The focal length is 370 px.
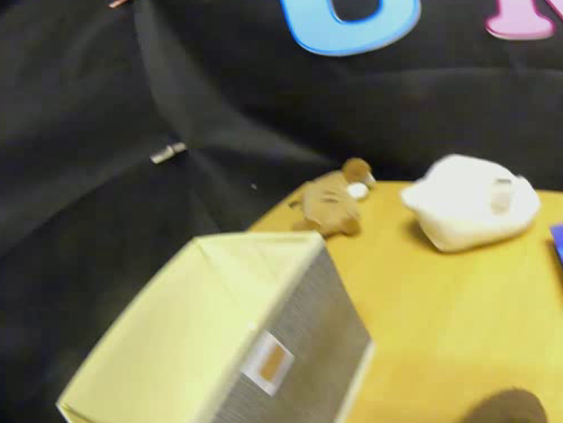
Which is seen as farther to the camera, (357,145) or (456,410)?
(357,145)

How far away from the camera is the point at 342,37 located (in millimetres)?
697

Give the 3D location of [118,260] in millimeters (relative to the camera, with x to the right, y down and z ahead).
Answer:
(-460, 118, 950)

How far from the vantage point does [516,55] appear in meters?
0.505

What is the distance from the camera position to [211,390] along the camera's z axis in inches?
7.93

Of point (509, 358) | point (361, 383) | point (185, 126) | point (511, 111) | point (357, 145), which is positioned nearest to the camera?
point (509, 358)

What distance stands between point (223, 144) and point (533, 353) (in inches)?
38.52

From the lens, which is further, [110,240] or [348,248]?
[110,240]

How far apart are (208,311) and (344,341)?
0.588ft

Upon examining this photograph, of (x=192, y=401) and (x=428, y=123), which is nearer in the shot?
(x=192, y=401)

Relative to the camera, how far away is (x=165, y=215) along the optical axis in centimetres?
104.9

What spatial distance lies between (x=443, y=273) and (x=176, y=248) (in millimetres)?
798

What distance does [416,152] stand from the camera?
74.8 cm

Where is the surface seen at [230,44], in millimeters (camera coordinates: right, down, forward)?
(-176, -511, 889)

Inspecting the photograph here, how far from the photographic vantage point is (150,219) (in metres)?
1.020

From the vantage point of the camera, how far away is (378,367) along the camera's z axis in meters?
0.349

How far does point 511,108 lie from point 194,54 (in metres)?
0.851

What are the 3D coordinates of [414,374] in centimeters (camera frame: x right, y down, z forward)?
(12.8, 18.8, 32.0)

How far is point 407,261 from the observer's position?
50.3 centimetres

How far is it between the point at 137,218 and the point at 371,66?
729mm

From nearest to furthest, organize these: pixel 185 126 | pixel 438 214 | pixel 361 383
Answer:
pixel 361 383 → pixel 438 214 → pixel 185 126

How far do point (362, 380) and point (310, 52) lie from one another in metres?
0.750

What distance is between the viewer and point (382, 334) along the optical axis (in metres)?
0.392
